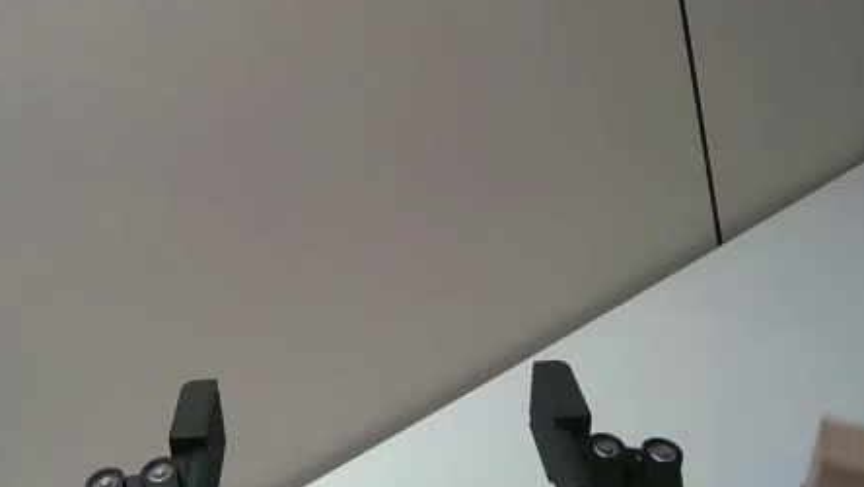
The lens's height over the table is 35.7cm.
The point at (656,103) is 8.6cm above the table.
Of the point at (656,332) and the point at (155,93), the point at (656,332) is lower.
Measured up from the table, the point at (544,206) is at 4.3cm.
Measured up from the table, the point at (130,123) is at 16.9cm.
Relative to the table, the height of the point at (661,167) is 3.9cm.
